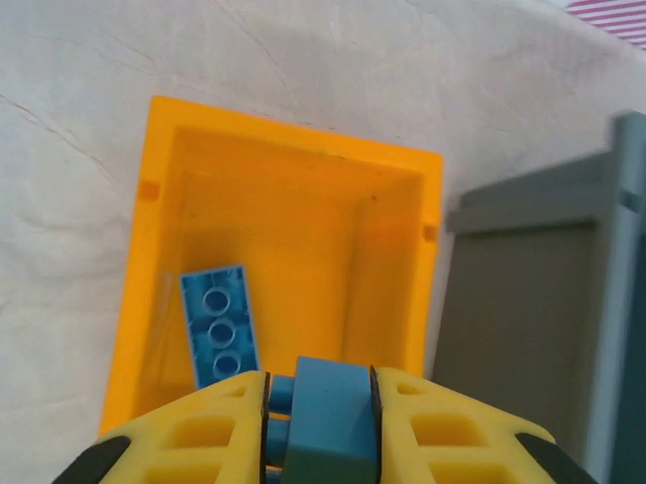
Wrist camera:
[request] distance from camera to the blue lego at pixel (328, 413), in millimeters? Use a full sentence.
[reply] The blue lego at pixel (328, 413) appears at a camera distance of 86 millimeters.
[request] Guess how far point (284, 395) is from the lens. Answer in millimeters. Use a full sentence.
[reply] The estimated depth of point (284, 395) from the camera is 90 millimeters.
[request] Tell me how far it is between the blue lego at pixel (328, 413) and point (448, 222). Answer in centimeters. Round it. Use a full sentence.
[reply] In the real scene, the blue lego at pixel (328, 413) and point (448, 222) are separated by 19 centimeters, point to point.
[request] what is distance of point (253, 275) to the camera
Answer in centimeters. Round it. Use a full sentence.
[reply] Point (253, 275) lies at roughly 22 centimeters from the camera.
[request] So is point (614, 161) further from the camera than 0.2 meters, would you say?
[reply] No
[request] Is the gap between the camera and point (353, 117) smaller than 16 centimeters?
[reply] No
